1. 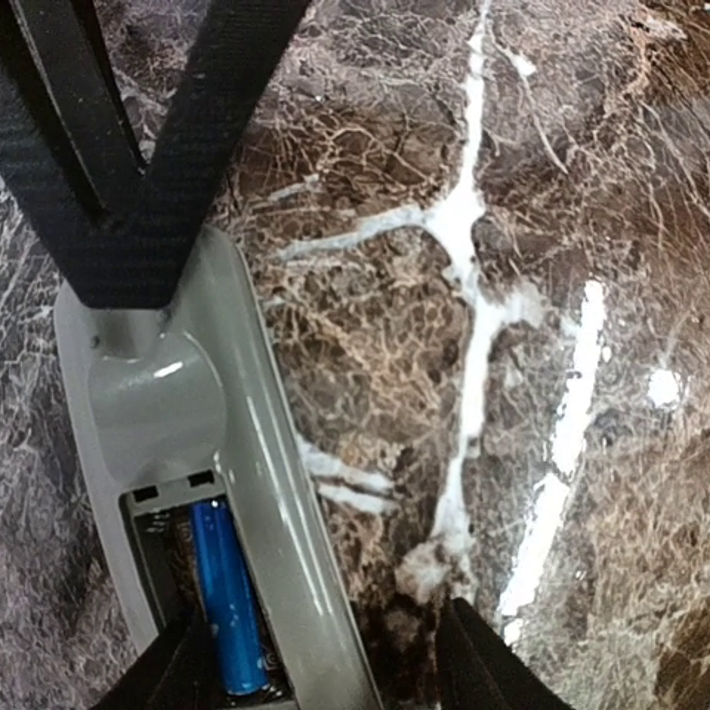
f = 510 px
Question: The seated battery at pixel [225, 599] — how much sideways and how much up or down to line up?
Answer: left: 0.8 in, up: 0.3 in

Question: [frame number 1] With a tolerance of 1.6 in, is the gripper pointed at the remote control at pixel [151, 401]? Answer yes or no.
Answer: no

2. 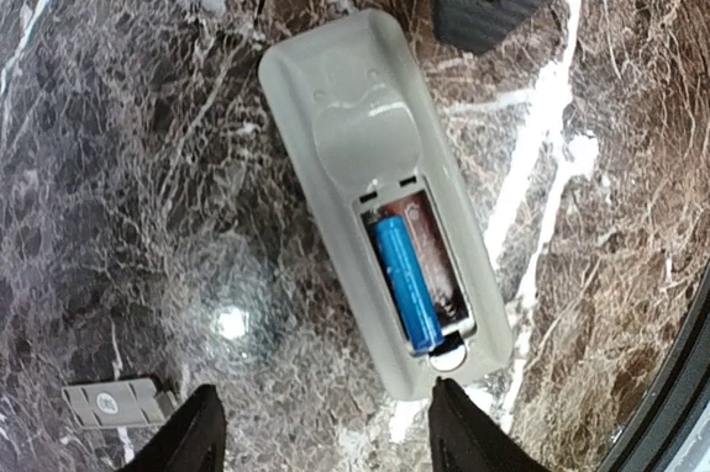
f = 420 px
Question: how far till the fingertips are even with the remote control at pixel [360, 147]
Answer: 2.2 in

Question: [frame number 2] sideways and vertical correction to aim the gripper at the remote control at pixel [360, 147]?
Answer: right: 0.4 in, up: 1.8 in

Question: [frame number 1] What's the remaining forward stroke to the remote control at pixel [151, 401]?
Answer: 0.9 in

